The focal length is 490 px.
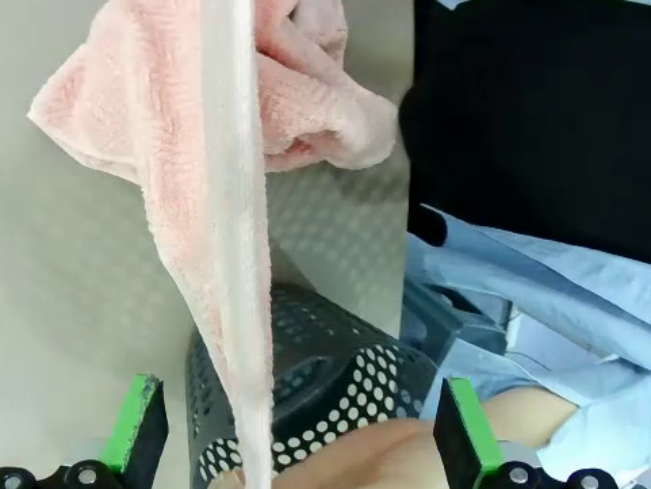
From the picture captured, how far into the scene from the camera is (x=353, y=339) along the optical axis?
36.8cm

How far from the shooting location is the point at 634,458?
0.310m

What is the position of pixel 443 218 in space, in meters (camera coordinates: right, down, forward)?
(0.137, -0.030, 0.560)

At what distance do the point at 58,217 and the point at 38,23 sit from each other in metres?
0.191

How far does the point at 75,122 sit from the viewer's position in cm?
39.0

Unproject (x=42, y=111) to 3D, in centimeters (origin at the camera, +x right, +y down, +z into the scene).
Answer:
(-25.3, -12.2, 38.0)

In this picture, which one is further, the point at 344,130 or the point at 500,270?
the point at 500,270

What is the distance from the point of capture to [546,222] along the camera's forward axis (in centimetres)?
44.6

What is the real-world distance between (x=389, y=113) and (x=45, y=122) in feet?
1.069

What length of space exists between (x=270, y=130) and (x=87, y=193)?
202 mm

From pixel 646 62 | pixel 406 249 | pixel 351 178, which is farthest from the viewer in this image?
pixel 406 249

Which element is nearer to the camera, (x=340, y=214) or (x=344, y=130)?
(x=344, y=130)

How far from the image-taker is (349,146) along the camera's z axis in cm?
40.4

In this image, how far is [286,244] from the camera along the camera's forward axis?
53.4 cm

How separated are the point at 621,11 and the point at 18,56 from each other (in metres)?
0.550

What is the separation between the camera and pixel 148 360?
1.661 ft

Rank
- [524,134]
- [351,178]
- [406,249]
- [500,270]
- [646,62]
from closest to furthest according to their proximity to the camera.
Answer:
[646,62] → [524,134] → [500,270] → [351,178] → [406,249]

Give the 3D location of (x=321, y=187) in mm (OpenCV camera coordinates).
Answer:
(-4, -62, 531)

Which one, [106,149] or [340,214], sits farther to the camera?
[340,214]

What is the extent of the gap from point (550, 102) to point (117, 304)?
473mm

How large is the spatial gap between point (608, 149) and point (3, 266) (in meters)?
0.581

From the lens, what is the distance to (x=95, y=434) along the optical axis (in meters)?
0.503

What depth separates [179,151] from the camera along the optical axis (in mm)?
353
